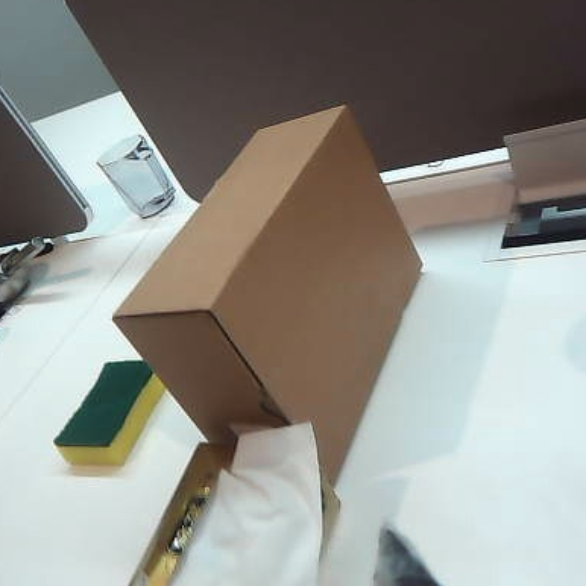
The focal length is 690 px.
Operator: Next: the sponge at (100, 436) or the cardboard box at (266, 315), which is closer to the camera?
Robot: The cardboard box
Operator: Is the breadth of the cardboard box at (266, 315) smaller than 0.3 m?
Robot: Yes
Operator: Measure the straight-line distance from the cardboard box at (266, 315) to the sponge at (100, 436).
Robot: ~25.4 cm
